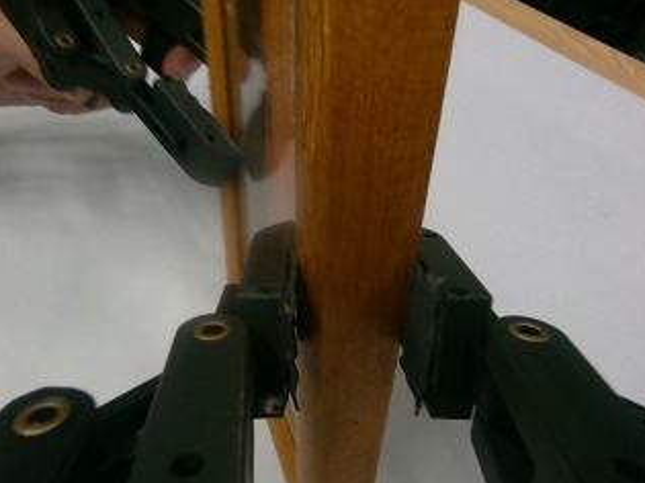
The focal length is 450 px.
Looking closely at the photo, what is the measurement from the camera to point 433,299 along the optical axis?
75 millimetres

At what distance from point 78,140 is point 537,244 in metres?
0.311

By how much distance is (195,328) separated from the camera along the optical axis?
0.070m

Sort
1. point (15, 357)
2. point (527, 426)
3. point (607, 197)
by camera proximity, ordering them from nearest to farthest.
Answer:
point (527, 426)
point (15, 357)
point (607, 197)

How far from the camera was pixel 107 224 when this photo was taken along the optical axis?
10.30 inches

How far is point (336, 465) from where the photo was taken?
10.3 centimetres

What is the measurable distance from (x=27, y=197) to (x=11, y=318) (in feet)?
0.299

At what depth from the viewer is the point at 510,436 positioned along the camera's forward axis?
0.066 m

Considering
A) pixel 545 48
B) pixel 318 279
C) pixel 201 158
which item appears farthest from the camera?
pixel 545 48

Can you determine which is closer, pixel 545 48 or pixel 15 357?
pixel 15 357

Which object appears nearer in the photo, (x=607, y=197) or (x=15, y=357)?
(x=15, y=357)

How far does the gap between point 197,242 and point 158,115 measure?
0.363ft

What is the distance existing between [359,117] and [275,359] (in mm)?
41

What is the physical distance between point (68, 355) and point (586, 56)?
1.606 feet

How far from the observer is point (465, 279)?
0.079 metres

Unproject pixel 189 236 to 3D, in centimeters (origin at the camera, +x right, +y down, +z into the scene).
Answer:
(-7.8, -0.3, 25.8)

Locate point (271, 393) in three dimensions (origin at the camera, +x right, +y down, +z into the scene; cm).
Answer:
(-0.9, 2.6, 7.5)

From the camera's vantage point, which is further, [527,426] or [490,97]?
[490,97]

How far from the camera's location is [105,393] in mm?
199

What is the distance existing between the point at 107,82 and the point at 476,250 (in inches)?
7.97

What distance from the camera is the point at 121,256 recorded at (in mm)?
247

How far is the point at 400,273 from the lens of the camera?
83 millimetres

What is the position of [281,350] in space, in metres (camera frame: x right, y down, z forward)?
(-0.007, 0.018, 0.074)
